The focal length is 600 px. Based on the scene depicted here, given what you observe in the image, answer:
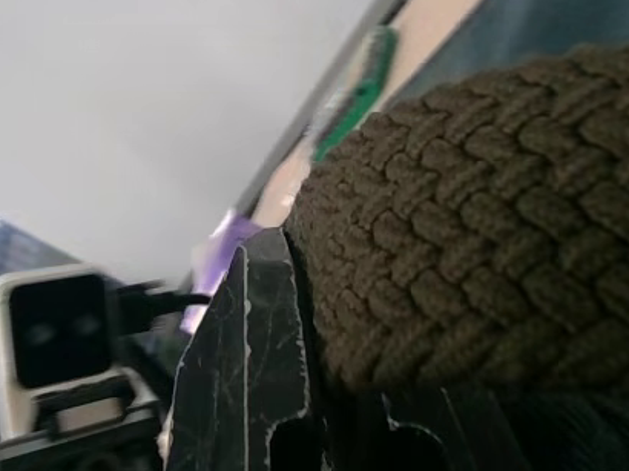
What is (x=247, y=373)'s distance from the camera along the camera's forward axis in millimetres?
63

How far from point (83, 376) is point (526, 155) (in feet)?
0.702

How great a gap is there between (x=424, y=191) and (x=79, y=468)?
18.2cm

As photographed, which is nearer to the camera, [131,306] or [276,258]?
[276,258]

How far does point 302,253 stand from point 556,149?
1.26 inches

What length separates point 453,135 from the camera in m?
0.067

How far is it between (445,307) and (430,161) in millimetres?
16

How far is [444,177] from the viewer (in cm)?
6.5

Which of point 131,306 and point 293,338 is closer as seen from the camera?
point 293,338

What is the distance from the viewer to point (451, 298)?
60 millimetres

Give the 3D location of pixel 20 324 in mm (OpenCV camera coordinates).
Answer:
(-113, 34, 225)

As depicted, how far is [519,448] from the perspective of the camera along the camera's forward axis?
6.5 cm

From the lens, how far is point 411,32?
0.615 meters

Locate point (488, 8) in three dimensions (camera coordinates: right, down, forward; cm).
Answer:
(11.6, -15.1, 39.9)

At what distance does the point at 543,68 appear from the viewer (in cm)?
6.7

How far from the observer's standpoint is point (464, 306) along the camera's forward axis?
6.0 cm

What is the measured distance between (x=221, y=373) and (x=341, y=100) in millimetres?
648

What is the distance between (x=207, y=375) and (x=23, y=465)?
15.9 cm

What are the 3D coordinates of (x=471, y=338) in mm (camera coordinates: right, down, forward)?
(15, 10, 59)

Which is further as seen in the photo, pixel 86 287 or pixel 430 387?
pixel 86 287

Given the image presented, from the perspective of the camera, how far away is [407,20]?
0.659 m
